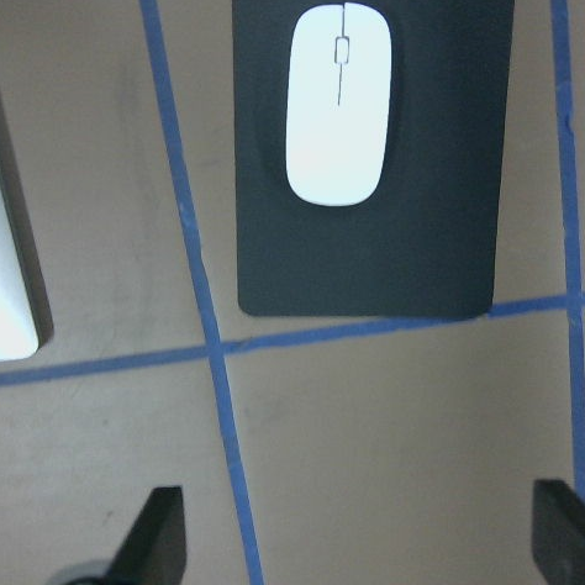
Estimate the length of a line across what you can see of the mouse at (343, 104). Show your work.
Real span ≈ 6.0 cm
Edges: (287, 101), (388, 107)
Apparent span = √((388 - 287)² + (107 - 101)²) = 101 px
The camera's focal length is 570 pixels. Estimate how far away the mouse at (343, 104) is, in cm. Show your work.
Depth = focal length × real span / apparent span = 570 × 6.0 / 101 = 33.9 cm
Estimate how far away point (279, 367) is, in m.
0.38
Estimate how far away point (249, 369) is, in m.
0.38
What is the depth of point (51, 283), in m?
0.37
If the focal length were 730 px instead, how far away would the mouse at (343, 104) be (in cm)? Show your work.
Depth = focal length × real span / apparent span = 730 × 6.0 / 101 = 43.4 cm
